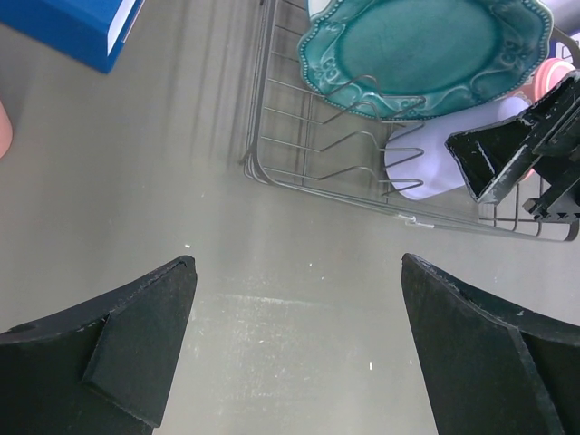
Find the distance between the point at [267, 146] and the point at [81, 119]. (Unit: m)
~0.168 m
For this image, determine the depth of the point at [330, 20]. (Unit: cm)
~27.3 cm
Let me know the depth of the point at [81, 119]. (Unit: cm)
~29.4 cm
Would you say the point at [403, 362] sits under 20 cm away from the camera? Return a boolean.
false
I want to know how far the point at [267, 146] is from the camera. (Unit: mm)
~367 mm
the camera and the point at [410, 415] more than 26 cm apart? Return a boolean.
true
